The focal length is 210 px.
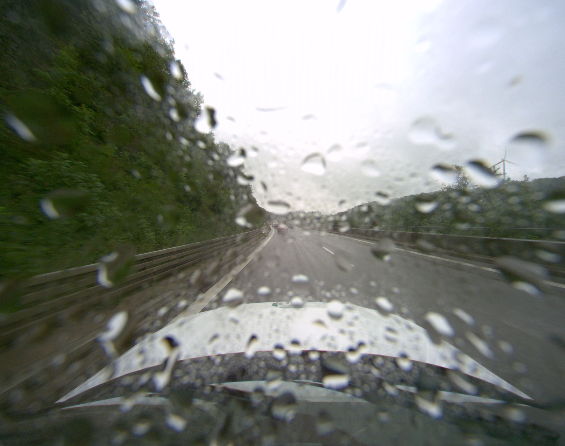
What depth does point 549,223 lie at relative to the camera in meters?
12.1

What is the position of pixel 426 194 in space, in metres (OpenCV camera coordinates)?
(15.47, -2.93, 23.30)

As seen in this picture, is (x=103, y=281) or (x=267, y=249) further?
(x=267, y=249)

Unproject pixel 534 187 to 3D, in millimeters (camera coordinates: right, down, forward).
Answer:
(21017, -2844, 17929)

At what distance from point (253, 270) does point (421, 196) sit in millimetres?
23305

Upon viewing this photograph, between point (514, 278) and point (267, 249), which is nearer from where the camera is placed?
point (514, 278)

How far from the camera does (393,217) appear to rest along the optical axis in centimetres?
3601

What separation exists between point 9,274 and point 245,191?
67.6m

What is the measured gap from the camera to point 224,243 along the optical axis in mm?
10570

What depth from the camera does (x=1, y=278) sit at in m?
3.37

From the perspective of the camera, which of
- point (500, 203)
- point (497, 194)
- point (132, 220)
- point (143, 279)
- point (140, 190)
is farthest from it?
point (497, 194)

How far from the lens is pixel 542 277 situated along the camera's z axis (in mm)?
5549

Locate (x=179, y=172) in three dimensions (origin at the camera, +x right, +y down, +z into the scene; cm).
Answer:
(-709, -323, 1404)

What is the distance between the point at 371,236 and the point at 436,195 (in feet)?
33.8

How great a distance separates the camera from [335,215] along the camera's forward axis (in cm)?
6643

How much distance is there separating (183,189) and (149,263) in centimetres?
1043

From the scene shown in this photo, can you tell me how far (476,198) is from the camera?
738 inches

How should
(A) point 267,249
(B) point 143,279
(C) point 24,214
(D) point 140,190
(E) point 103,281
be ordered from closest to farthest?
(E) point 103,281
(B) point 143,279
(C) point 24,214
(D) point 140,190
(A) point 267,249

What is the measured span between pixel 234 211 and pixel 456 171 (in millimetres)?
21999

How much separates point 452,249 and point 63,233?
14.1 m

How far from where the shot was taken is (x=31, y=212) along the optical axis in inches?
204

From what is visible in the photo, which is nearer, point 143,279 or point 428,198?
point 143,279

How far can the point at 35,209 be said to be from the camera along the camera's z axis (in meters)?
5.45
